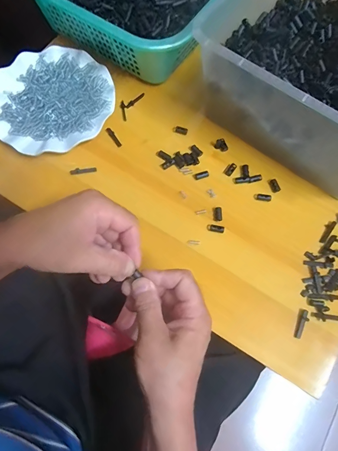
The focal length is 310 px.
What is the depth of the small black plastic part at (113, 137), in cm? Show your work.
Endpoints: (107, 128), (120, 147)
Physical size: about 3.5 cm
Apparent size = sqrt((120 - 107)^2 + (147 - 128)^2) = 23 px
Depth = focal length * physical size / apparent size = 310 * 3.5 / 23 = 47.2 cm
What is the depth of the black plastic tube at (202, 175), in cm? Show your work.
Endpoints: (193, 177), (208, 173)
Physical size: about 2.3 cm
Apparent size = sqrt((208 - 193)^2 + (177 - 173)^2) = 16 px
Depth = focal length * physical size / apparent size = 310 * 2.3 / 16 = 44.6 cm
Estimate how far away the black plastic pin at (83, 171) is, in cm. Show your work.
Endpoints: (69, 172), (96, 169)
Physical size: about 3.9 cm
Apparent size = sqrt((96 - 69)^2 + (172 - 169)^2) = 27 px
Depth = focal length * physical size / apparent size = 310 * 3.9 / 27 = 44.8 cm
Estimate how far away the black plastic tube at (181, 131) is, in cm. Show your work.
Endpoints: (173, 128), (187, 132)
Physical size: about 2.2 cm
Apparent size = sqrt((187 - 173)^2 + (132 - 128)^2) = 15 px
Depth = focal length * physical size / apparent size = 310 * 2.2 / 15 = 45.5 cm
